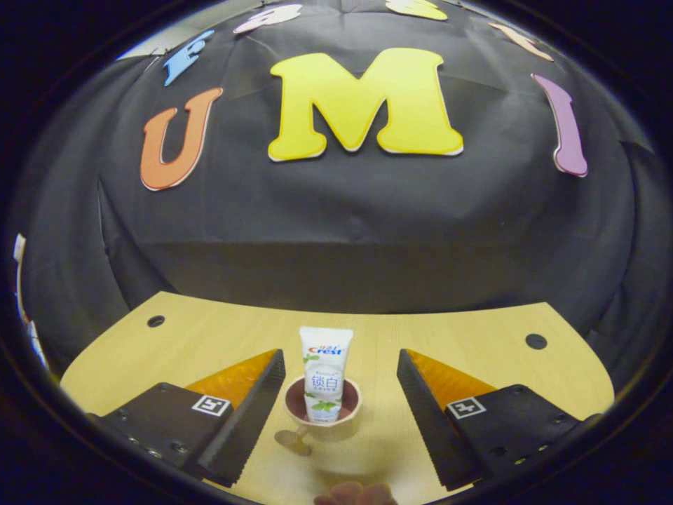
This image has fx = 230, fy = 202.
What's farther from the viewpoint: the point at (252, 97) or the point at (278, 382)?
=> point at (252, 97)
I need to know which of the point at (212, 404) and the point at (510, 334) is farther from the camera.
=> point at (510, 334)
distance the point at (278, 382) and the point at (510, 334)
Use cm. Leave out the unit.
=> 49.1
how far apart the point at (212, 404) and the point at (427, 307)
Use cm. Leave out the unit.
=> 50.5
